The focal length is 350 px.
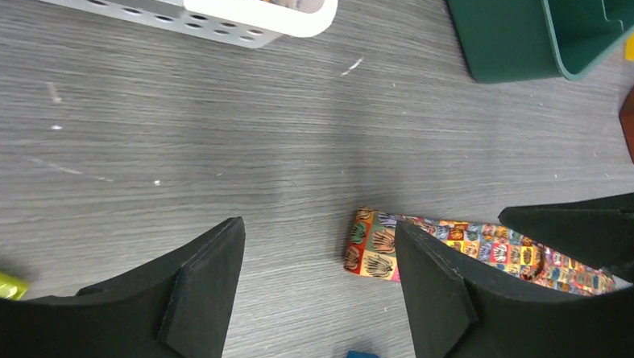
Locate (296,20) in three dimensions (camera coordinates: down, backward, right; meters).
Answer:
(-0.069, -0.151, -0.009)

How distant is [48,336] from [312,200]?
0.692ft

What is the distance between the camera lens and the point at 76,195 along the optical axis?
18.8 cm

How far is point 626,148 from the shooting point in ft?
1.63

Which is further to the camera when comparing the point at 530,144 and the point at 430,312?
the point at 530,144

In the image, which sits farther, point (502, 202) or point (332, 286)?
point (502, 202)

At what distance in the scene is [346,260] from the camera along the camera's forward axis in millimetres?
259

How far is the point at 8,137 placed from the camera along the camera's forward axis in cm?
17.3

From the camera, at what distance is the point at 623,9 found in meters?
0.33

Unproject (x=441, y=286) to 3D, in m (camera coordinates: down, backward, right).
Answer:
(0.028, -0.088, 0.032)

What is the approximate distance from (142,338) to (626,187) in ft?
2.18

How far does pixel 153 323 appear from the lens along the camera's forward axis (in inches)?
2.77

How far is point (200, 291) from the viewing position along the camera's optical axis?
0.10 metres

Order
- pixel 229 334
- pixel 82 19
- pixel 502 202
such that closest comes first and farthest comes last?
pixel 82 19
pixel 229 334
pixel 502 202

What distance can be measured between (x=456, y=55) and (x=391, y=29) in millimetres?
77

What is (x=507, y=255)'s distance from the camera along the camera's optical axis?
354mm

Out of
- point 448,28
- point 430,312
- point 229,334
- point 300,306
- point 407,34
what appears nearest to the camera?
point 430,312

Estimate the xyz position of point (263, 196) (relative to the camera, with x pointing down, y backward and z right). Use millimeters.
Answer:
(12, -238, -37)

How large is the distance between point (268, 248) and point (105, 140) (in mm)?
119

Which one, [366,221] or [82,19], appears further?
[366,221]

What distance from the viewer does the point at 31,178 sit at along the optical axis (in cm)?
17.9

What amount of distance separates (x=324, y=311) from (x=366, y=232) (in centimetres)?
7.4

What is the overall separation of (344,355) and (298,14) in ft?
0.83
